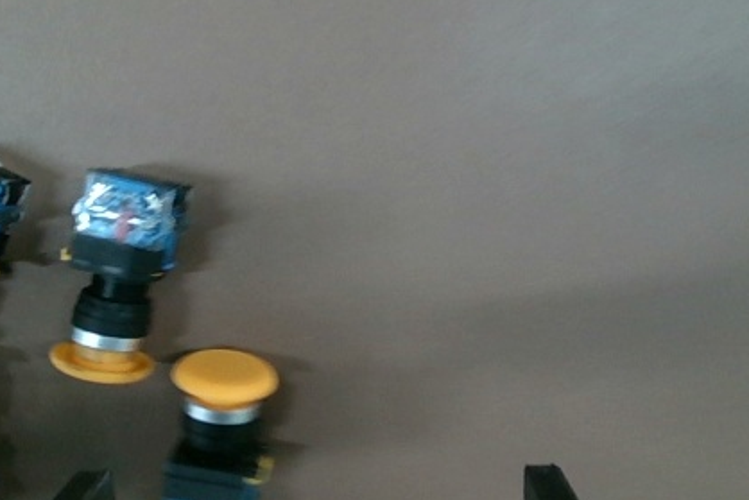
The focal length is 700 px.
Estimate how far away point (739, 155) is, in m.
0.27
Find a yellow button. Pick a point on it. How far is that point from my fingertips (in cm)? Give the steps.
Where the fingertips would meet: pixel (320, 479), depth ≈ 16.4 cm
Yellow button: pixel (221, 377), depth ≈ 26.7 cm
Ahead = object depth - fingertip depth = 26.7 - 16.4 = 10.3 cm
Right of the fingertips ≈ -4.5 cm
Down from the fingertips ≈ -0.2 cm
Straight-line distance = √(ahead² + right² + down²) = √(10.3² + (-4.5)² + (-0.2)²) = 11.2 cm
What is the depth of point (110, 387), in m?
0.29
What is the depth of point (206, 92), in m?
0.28
